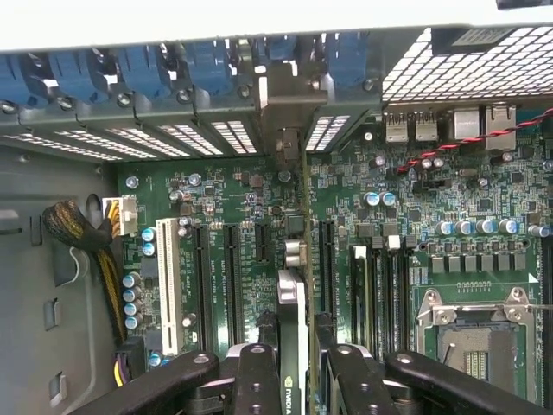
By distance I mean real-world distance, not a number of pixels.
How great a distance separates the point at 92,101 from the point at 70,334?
136 millimetres

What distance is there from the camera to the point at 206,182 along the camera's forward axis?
225 mm

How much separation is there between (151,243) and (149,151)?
6.5 centimetres

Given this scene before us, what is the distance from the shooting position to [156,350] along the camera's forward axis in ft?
0.738

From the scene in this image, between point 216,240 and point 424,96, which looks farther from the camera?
point 216,240

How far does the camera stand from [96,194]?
21.3 centimetres

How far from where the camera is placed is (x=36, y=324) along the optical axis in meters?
0.159

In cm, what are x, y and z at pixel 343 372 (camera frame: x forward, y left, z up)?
(9.3, -1.9, -4.4)

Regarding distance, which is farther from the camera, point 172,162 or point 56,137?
point 172,162

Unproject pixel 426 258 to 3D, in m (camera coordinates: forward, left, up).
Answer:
(0.221, -0.099, -0.031)

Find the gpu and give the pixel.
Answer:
(292, 303)

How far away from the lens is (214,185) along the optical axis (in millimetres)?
225

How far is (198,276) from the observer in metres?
0.224

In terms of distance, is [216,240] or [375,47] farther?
[216,240]

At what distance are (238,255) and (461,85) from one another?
0.158 metres

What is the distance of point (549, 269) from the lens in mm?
219

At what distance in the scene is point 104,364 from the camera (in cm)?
21.3

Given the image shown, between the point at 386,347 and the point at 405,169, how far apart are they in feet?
0.380
